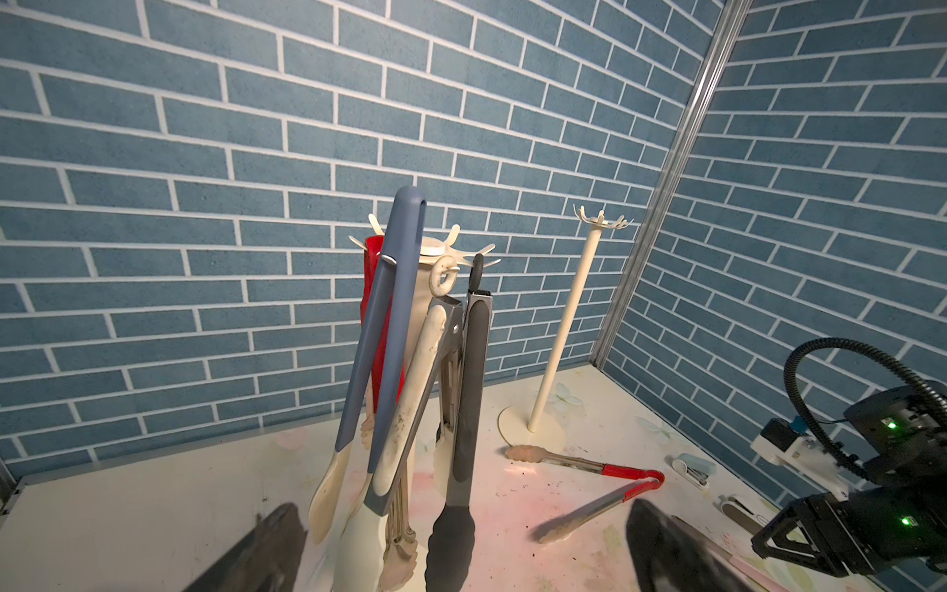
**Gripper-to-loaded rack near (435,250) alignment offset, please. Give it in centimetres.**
1.7 cm left and 3.2 cm up, roughly.

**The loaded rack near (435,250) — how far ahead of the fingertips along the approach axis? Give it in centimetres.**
About 13.1 cm.

